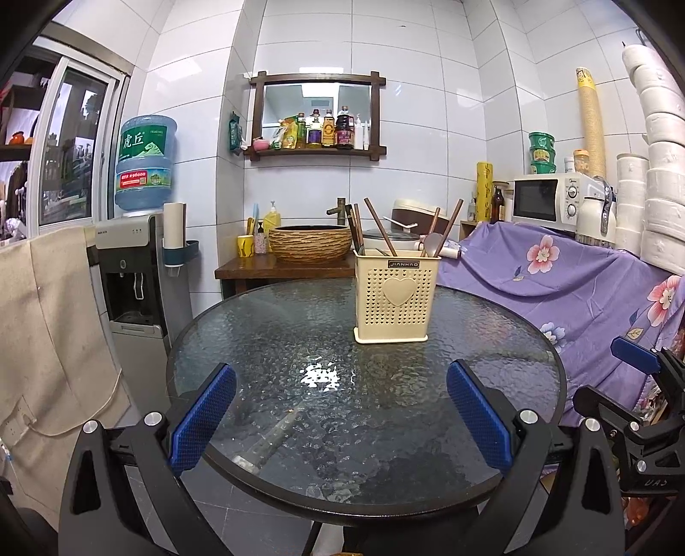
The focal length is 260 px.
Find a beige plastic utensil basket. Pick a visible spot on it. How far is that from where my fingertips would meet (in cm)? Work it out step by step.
Where the fingertips would meet: at (341, 355), depth ≈ 13.1 cm
Beige plastic utensil basket: at (396, 288), depth ≈ 42.9 cm
Forward = object depth − fingertip depth = 42.9 − 13.1 = 29.8 cm
Right of the fingertips ≈ 9.0 cm
Down from the fingertips ≈ -3.3 cm
Total distance = √(forward² + right² + down²) = √(29.8² + 9.0² + (-3.3)²) = 31.3 cm
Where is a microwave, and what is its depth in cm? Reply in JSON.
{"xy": [546, 199], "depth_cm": 84.6}
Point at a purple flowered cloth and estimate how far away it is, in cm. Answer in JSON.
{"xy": [555, 273], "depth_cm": 70.0}
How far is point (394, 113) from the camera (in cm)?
127.4
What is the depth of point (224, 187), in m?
1.057
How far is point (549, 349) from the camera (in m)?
0.397
